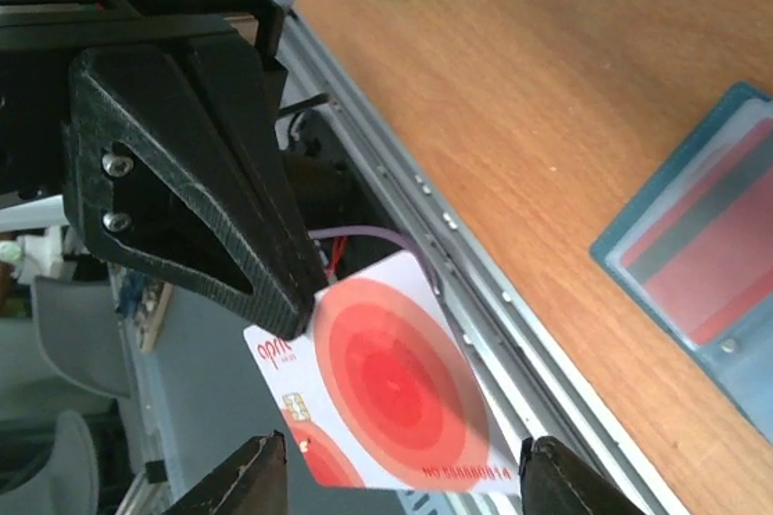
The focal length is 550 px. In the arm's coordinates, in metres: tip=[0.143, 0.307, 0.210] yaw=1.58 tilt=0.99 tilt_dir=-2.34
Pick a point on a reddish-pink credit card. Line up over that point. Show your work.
Reddish-pink credit card: pixel (766, 211)
Going straight down, the gripper lands at: (483, 450)
Offset right in the image ≈ 0.016 m
Offset up in the image ≈ 0.079 m
Image right, in the arm's axes = (cos(yaw), sin(yaw)) = (cos(1.58), sin(1.58)) = (-0.009, 1.000)
Image up, in the arm's axes = (-sin(yaw), cos(yaw)) = (-1.000, -0.009)
Move = offset right * image right + offset up * image up = 0.016 * (-0.009, 1.000) + 0.079 * (-1.000, -0.009) = (-0.079, 0.015) m
New position = tip + move = (0.143, 0.307) + (-0.079, 0.015) = (0.064, 0.322) m
Distance to move = sqrt((-0.079)^2 + 0.015^2) = 0.080 m
Lined up before moving (within 0.02 m)? 0.080 >= 0.02, so no
